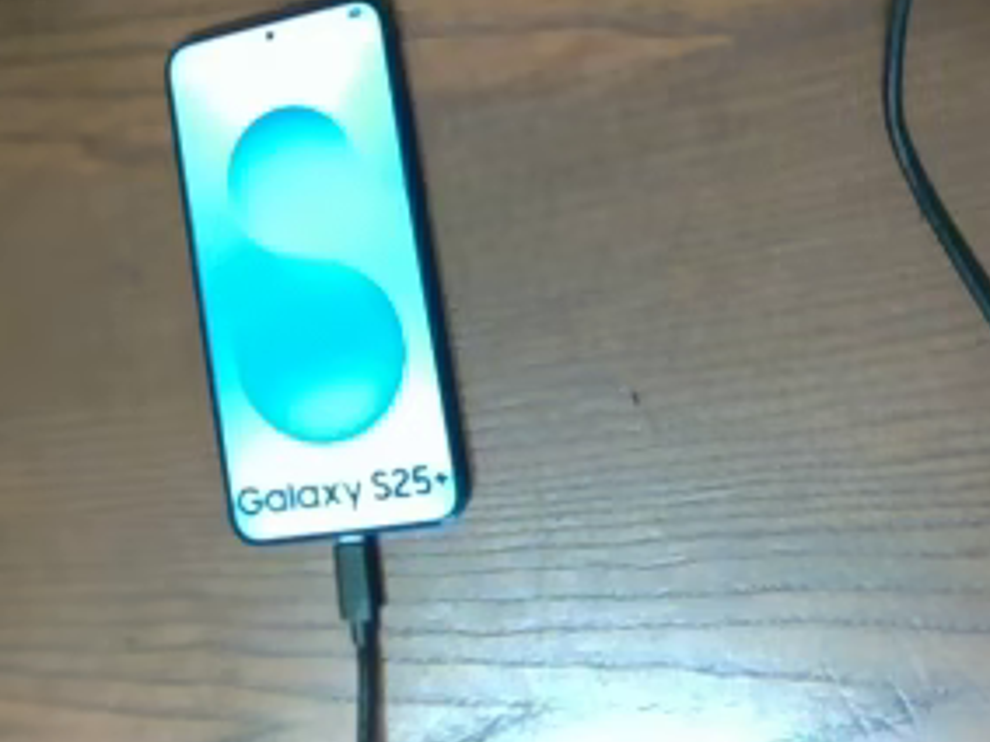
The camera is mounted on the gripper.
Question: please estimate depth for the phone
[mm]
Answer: Roughly 345 millimeters

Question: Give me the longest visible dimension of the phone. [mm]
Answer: Roughly 158 millimeters

